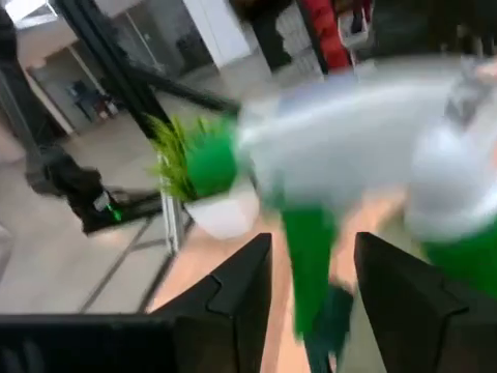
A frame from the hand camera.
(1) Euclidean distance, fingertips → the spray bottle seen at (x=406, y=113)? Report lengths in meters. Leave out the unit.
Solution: 0.049
